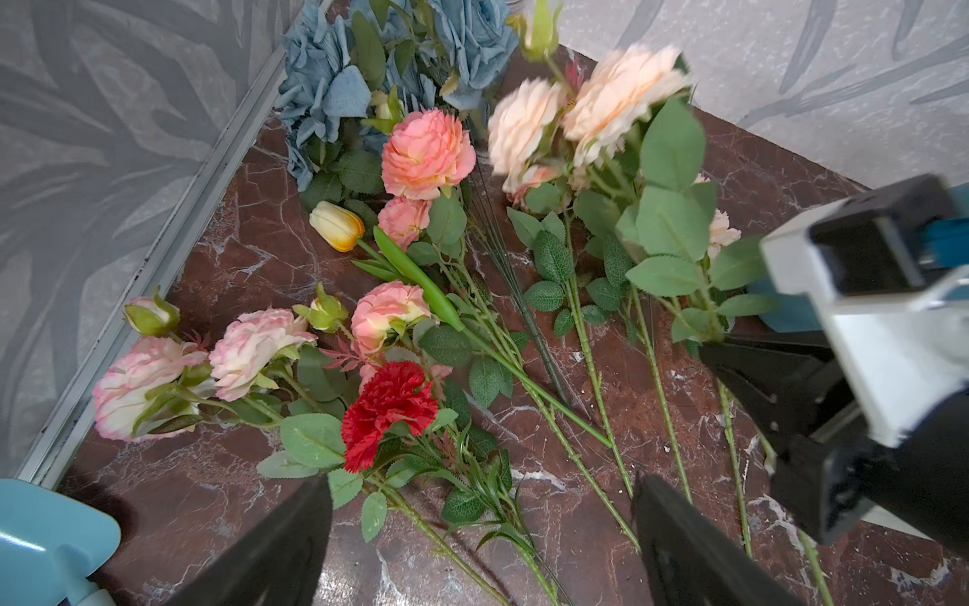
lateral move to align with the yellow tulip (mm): 121 left
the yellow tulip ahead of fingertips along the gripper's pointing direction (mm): 220
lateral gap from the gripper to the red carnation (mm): 55 left
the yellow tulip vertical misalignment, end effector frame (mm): 13 up
